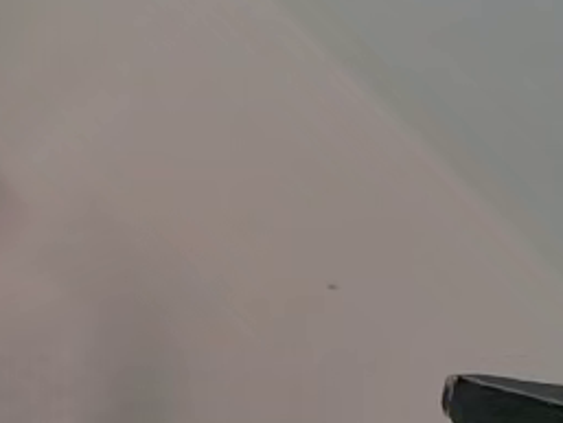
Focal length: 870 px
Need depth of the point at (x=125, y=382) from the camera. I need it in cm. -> 21.7 centimetres.
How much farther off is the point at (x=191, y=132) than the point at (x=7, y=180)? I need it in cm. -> 4.7 centimetres.
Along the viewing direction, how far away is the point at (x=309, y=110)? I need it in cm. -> 32.0 centimetres.
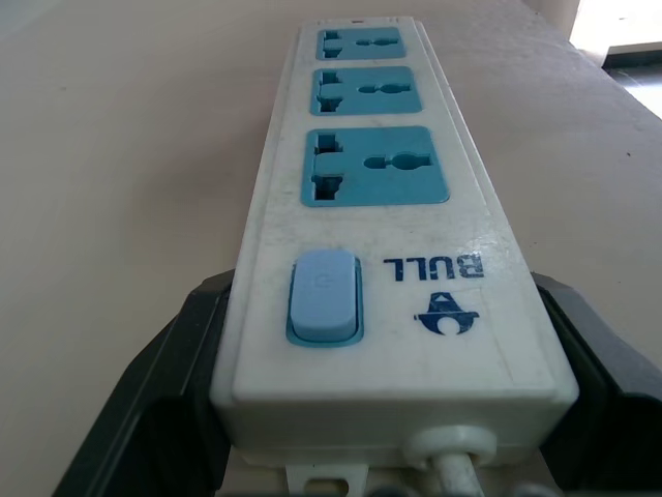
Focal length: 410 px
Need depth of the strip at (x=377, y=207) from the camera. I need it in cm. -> 8.6 centimetres.
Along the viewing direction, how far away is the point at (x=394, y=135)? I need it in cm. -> 10.5 centimetres.
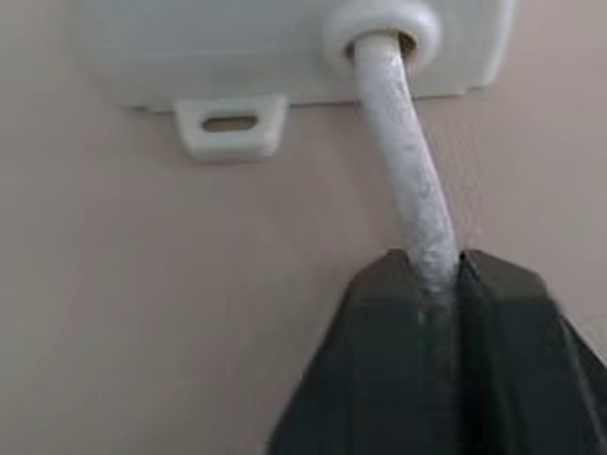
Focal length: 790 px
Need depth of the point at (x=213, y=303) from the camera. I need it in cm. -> 10.8 centimetres.
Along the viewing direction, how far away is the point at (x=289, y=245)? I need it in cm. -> 11.1 centimetres.
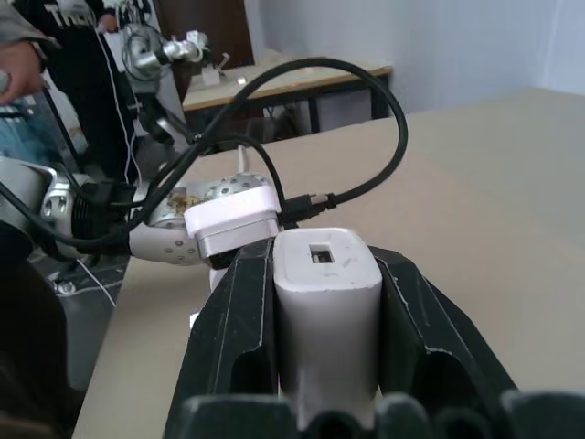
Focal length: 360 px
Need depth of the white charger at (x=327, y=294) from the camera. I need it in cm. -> 6.8 centimetres.
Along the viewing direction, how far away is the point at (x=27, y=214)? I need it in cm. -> 24.7 centimetres.
